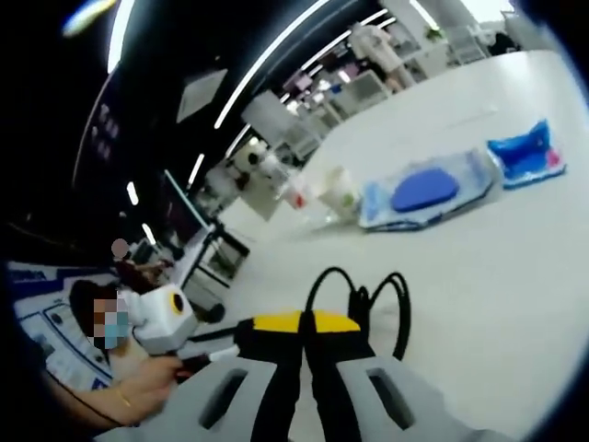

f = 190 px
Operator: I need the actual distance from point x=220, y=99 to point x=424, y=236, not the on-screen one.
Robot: 5.028 m
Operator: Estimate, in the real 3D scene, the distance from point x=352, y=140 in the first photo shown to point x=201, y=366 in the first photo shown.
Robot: 0.751 m
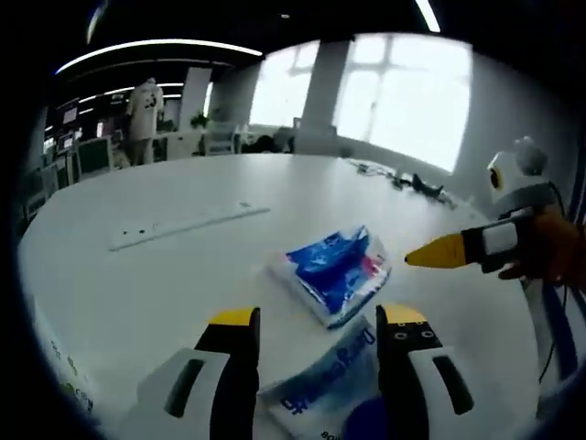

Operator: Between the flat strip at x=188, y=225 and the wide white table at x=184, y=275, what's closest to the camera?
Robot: the wide white table
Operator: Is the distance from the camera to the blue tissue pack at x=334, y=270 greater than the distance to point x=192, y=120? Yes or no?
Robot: no
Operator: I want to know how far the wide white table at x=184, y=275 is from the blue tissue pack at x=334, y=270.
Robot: 0.167 m
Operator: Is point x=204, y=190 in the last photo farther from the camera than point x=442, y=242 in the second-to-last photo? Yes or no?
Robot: yes
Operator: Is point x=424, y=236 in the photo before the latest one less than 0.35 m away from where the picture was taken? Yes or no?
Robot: yes
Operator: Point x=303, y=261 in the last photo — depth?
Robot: 0.180 m
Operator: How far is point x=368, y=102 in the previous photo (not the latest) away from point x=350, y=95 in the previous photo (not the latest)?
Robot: 0.219 m
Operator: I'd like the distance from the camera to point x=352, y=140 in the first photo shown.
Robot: 0.663 m
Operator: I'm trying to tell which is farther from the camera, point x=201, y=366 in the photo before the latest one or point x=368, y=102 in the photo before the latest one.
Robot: point x=368, y=102 in the photo before the latest one
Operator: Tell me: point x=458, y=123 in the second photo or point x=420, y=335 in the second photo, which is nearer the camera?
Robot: point x=420, y=335 in the second photo
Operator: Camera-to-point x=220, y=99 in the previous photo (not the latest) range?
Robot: 3.637 m
